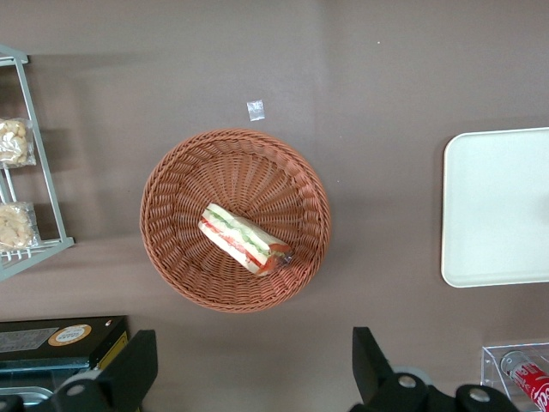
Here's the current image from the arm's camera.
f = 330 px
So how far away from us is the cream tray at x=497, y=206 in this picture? approx. 55.4 cm
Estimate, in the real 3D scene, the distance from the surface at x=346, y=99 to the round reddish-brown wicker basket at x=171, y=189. approx. 31.4 cm
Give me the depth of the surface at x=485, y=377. approx. 62.1 cm
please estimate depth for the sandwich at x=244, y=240 approx. 47.3 cm
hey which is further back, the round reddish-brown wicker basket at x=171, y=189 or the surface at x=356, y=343 the round reddish-brown wicker basket at x=171, y=189
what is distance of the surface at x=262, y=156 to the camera approx. 53.2 cm
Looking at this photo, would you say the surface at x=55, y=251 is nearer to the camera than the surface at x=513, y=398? yes
